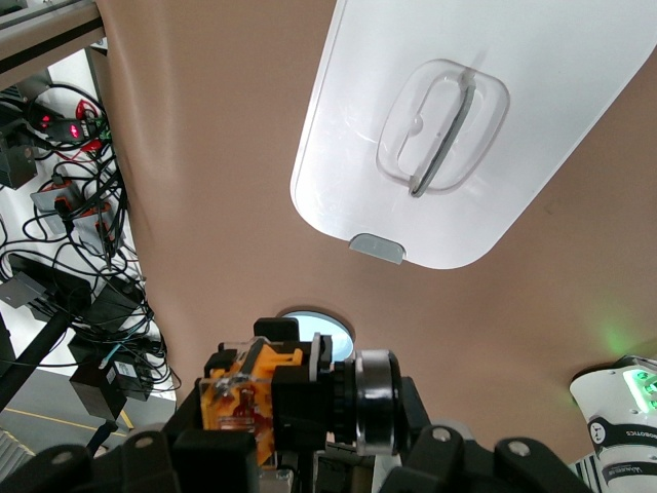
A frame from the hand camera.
- Length of the straight line joining the orange switch at pixel 244,397 and the surface at 630,109?
(1) 0.266m
(2) 0.551m
- (2)
- Which sits closer to the camera, the orange switch at pixel 244,397 or the surface at 630,109, in this frame?
(1) the surface at 630,109
(2) the orange switch at pixel 244,397
- (2)
- Which is further off, the surface at 238,121 or the surface at 43,19?
(1) the surface at 238,121
(2) the surface at 43,19
- (1)
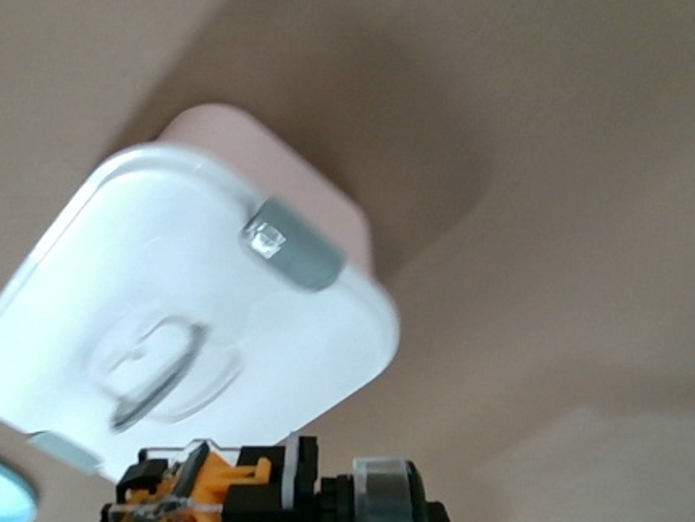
- Length of the straight line joining the box at pixel 71,330 and the surface at 309,123?
(1) 0.132m
(2) 0.240m
- (2)
- Which sits closer to the camera, the surface at 561,508 or the box at pixel 71,330, in this frame?
(1) the surface at 561,508
(2) the box at pixel 71,330
- (2)
